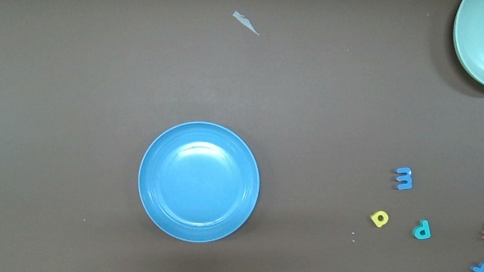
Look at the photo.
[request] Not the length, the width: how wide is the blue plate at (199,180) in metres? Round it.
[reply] 0.20 metres
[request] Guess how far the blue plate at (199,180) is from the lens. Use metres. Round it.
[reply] 0.55 metres
